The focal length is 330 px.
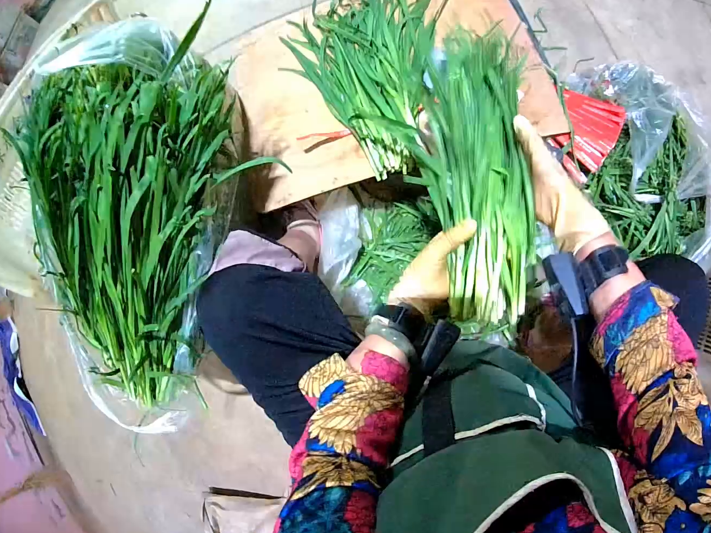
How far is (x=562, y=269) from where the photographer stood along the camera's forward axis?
0.937ft

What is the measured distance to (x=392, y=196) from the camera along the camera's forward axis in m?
0.71

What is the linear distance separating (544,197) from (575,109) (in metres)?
0.31

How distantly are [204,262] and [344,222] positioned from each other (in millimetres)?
326

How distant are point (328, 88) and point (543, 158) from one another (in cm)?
39.0

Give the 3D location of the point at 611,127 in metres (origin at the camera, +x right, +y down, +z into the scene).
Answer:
(0.454, -0.263, 0.434)

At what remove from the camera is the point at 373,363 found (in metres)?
0.34

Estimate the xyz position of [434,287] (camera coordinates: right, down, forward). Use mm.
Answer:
(97, 26, 398)

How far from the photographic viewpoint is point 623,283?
252 mm

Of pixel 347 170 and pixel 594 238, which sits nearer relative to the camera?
pixel 594 238

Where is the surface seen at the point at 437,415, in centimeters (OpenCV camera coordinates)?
(8.1, 15.9, 32.0)

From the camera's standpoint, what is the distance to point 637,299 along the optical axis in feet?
0.75

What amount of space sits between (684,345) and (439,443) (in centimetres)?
25.9

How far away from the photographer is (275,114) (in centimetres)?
57.2

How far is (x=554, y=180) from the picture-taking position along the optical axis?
313 millimetres

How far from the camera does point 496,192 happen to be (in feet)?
1.19

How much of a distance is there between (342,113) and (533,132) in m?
0.32

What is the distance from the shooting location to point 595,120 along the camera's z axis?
447 millimetres

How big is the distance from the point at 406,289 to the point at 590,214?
0.769ft
